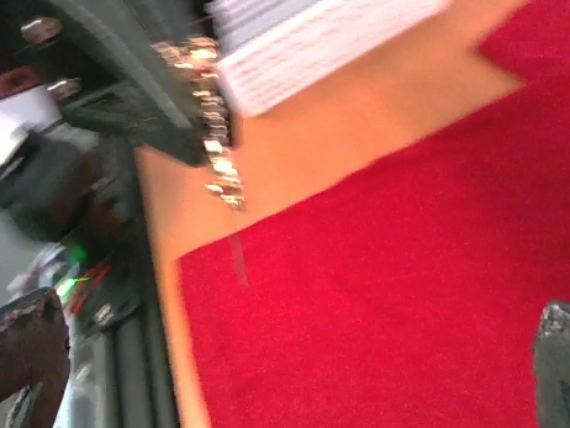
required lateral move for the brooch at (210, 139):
left
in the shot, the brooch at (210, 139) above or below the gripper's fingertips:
above
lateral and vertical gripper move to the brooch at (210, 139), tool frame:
left 21 mm, then up 24 mm
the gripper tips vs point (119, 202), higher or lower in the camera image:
lower
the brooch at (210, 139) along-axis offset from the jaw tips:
28 mm
